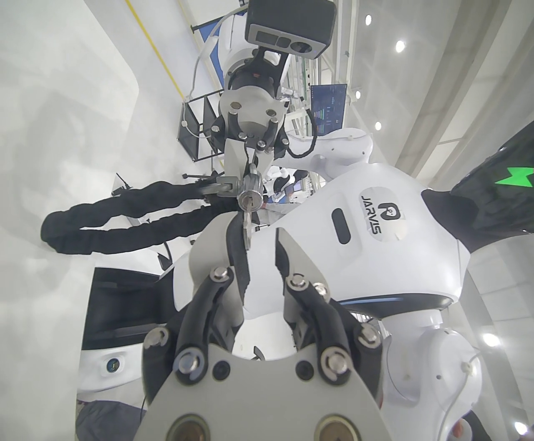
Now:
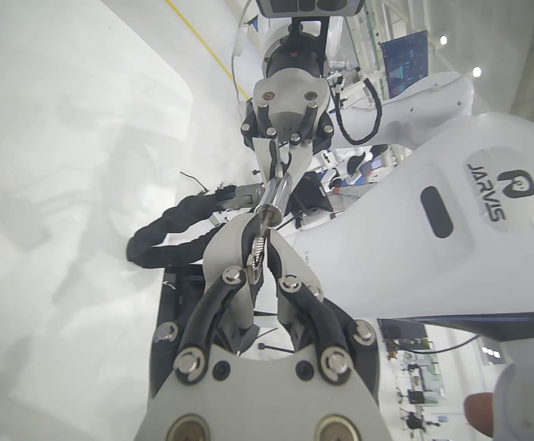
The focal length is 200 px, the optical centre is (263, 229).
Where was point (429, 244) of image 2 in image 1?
[335, 248]
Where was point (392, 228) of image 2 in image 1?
[311, 236]
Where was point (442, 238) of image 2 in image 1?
[344, 244]
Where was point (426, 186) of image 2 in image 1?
[336, 208]
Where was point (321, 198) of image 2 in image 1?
hidden
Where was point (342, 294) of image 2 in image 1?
[271, 290]
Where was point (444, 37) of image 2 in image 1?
[358, 92]
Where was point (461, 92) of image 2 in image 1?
[365, 146]
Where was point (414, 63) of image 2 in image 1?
[334, 109]
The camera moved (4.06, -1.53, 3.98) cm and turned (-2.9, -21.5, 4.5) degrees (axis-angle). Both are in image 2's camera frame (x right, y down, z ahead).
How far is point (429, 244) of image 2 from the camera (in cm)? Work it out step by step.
In image 1: (335, 248)
Lens distortion: too large to triangulate
Estimated depth ≈ 23.8 cm
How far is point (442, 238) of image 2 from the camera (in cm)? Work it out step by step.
In image 1: (344, 244)
Lens distortion: too large to triangulate
Estimated depth ≈ 22.7 cm
